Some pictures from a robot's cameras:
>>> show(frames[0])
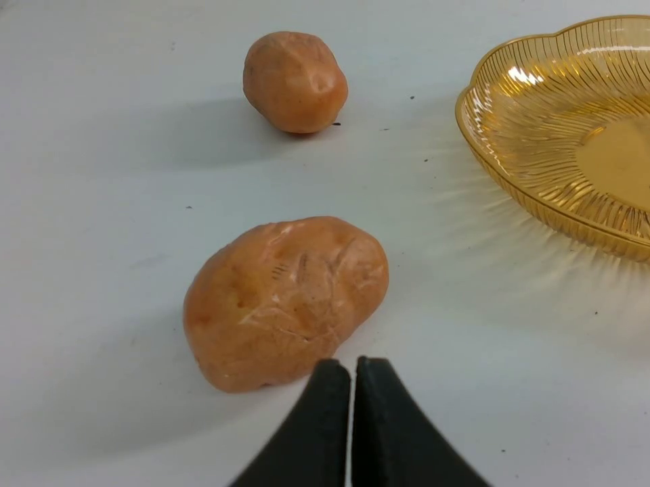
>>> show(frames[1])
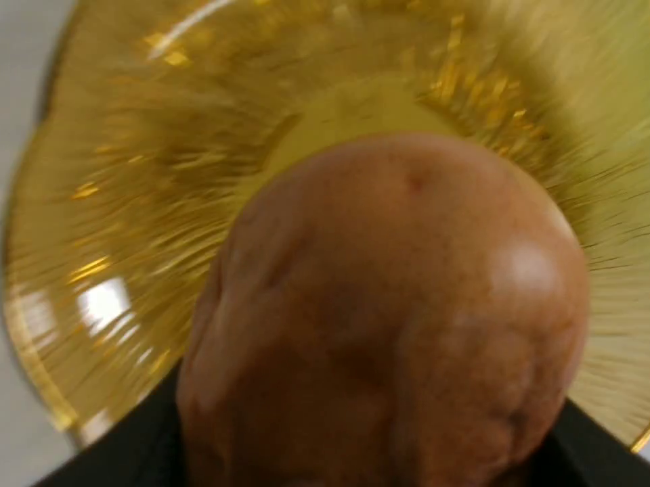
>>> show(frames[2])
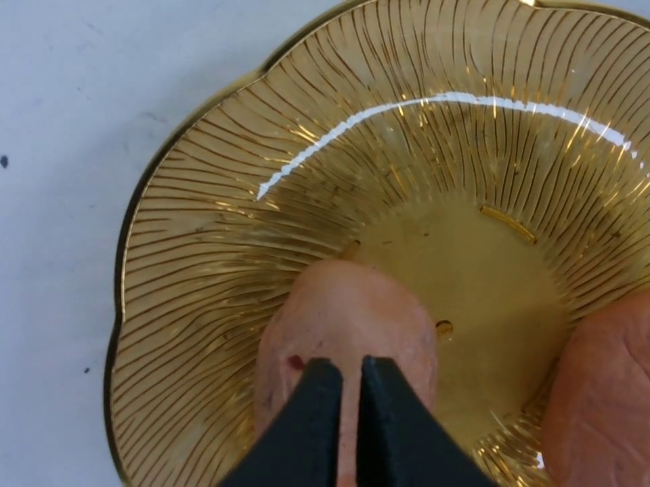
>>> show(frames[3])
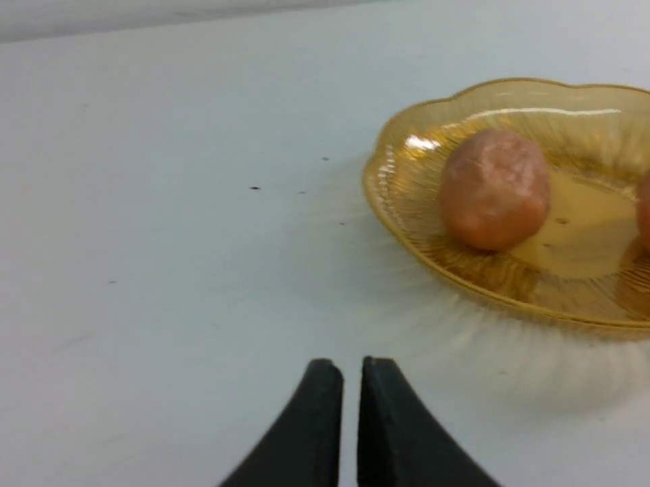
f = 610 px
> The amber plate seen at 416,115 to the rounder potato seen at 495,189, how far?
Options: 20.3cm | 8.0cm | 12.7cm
12.7cm
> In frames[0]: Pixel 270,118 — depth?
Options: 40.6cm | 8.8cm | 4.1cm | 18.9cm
40.6cm
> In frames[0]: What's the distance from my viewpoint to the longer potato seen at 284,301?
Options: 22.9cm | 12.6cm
22.9cm
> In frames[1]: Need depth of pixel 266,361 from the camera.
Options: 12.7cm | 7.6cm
7.6cm
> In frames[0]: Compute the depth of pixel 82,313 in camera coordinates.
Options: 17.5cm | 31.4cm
31.4cm
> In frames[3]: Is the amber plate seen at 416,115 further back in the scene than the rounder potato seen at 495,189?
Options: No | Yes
Yes
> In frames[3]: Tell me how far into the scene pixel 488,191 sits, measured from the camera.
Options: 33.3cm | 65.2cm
33.3cm
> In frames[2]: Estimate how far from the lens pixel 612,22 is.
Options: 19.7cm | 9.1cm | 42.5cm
19.7cm
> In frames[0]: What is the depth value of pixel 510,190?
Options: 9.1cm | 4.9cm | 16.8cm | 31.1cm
31.1cm
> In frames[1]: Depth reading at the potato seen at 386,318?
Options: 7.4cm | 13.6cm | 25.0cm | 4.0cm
7.4cm
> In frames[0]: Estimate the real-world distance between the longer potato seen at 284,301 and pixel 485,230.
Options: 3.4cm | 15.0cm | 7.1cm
15.0cm
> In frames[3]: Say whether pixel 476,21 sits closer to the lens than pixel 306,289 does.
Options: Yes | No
No
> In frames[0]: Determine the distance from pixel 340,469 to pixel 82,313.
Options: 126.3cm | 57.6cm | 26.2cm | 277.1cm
26.2cm
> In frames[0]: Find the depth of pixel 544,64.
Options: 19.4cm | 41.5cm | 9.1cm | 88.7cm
41.5cm
